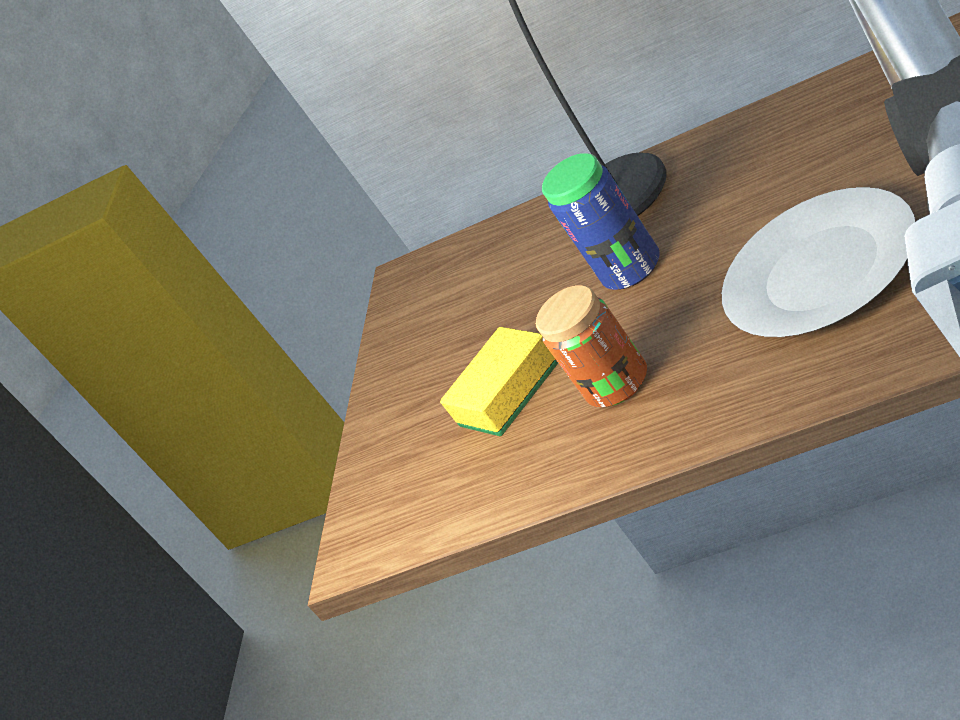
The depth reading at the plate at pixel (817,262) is 1.77 meters.
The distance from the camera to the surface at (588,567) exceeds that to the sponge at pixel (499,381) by 0.98 meters.
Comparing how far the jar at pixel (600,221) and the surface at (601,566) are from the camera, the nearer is the jar at pixel (600,221).
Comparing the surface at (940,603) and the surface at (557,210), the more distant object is the surface at (940,603).
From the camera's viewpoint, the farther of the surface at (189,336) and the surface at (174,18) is the surface at (174,18).
